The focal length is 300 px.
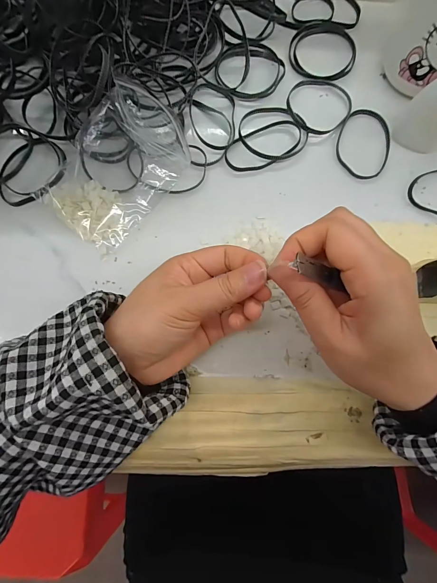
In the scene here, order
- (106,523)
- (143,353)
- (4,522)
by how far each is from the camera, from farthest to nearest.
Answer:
(106,523), (4,522), (143,353)

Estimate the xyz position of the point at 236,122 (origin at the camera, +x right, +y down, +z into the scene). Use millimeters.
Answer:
(16, -155, 272)

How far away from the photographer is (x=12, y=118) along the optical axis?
0.280 meters

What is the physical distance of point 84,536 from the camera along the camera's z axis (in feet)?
1.597

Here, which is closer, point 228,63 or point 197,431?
point 197,431

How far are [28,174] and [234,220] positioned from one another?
0.191 metres

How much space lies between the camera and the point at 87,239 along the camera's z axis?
0.828 ft

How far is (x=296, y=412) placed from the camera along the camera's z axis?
0.763 ft

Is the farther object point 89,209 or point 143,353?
point 89,209

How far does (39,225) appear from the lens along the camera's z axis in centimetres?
25.7

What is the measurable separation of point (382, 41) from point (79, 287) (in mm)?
371

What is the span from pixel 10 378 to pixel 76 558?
49.6 cm

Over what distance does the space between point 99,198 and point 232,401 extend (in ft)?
0.669

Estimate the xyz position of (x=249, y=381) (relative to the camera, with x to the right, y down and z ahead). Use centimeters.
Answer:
(2.5, 7.2, 23.8)

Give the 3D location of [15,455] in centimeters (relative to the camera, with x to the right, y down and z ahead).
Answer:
(-12.3, 9.9, 17.9)

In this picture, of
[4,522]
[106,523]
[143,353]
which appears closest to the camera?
[143,353]

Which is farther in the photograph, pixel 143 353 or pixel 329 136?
pixel 329 136

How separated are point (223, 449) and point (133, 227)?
7.62 inches

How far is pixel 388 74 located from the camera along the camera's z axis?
0.285m

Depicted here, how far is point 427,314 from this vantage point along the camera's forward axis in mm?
254

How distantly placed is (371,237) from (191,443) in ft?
0.627

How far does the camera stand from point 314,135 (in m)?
0.278

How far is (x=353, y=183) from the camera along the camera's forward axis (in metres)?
0.270
